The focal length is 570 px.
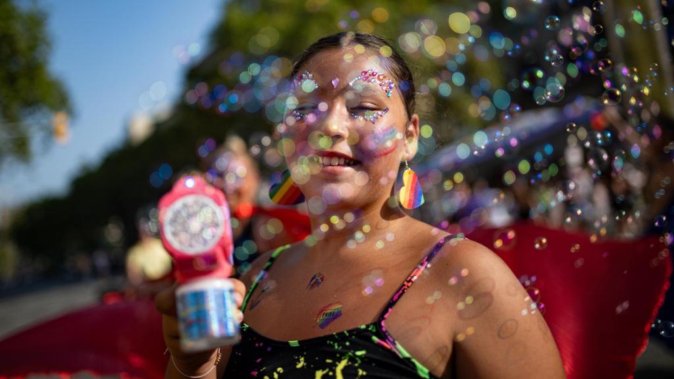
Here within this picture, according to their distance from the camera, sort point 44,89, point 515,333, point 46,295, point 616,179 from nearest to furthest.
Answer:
point 515,333
point 616,179
point 44,89
point 46,295

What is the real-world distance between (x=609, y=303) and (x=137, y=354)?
218 centimetres

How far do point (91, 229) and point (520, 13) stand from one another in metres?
50.2

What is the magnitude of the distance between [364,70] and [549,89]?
3.61 ft

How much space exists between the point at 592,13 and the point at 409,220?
4.38 feet

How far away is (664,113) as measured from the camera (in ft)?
9.89

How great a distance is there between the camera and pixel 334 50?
1.52 m

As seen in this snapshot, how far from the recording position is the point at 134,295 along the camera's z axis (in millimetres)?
3926

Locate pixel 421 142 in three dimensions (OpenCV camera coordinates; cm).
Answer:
(30, -17, 203)

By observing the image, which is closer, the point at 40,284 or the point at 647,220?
the point at 647,220

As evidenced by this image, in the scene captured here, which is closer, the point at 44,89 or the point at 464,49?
the point at 464,49

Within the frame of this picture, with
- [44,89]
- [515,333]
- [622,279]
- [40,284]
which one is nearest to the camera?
[515,333]

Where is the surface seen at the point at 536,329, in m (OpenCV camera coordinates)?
(0.43, 0.30, 1.22)

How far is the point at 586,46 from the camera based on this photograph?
2242 millimetres

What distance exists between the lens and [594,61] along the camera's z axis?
223 cm

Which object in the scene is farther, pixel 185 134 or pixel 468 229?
pixel 185 134

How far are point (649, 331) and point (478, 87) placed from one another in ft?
6.03

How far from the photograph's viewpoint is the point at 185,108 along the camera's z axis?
18938mm

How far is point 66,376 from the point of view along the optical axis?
2.81 meters

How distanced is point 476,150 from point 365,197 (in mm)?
860

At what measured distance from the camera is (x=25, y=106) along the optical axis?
17016 mm

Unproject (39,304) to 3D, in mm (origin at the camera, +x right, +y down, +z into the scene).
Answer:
(-9013, 3503, 17156)

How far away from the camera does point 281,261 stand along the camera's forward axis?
5.57 ft
